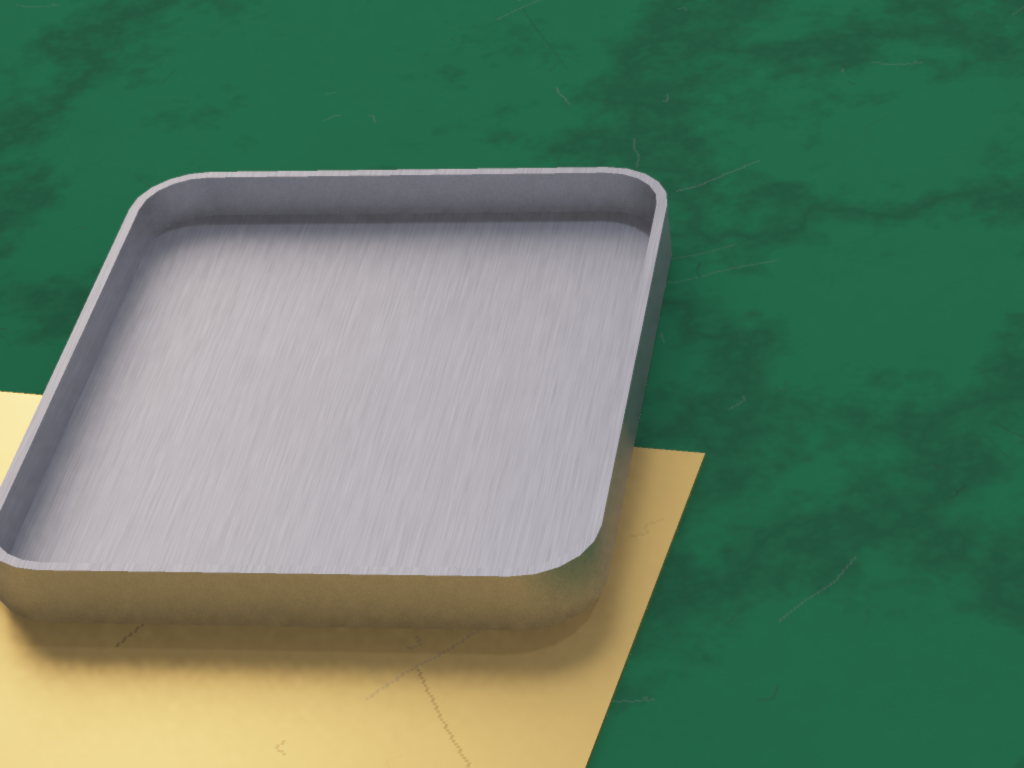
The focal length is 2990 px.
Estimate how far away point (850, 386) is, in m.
0.640
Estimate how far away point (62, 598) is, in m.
0.599
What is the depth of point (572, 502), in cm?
61.1
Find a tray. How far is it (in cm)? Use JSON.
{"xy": [345, 403], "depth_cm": 64.8}
